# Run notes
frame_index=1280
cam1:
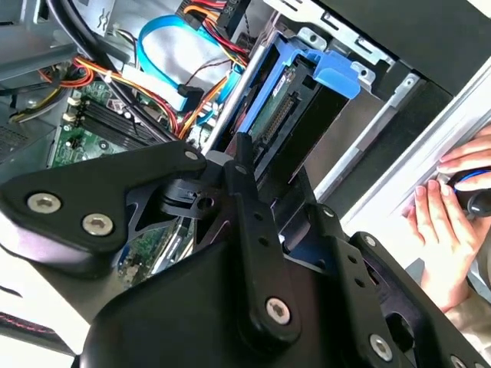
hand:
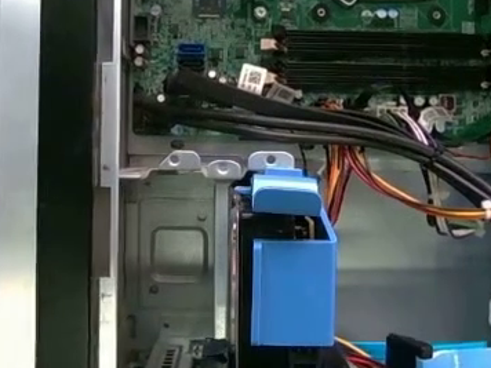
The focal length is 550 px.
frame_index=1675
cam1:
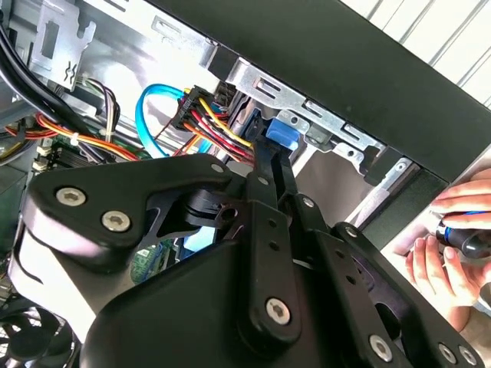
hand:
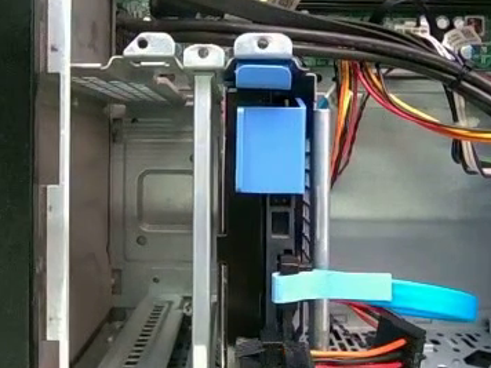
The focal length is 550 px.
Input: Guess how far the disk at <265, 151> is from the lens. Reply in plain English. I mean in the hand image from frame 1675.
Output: I'd estimate 16.4 cm.
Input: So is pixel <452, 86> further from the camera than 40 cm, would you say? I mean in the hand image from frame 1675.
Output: no
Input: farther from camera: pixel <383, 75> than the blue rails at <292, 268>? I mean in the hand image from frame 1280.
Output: yes
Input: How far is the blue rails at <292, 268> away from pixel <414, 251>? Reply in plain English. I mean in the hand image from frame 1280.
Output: About 26.1 cm apart.
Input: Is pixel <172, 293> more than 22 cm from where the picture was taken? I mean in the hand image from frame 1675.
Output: yes
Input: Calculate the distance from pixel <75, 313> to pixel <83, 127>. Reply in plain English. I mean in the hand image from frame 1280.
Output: ~6.4 cm
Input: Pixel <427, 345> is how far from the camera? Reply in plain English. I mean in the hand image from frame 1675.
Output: Its depth is about 30.1 cm.
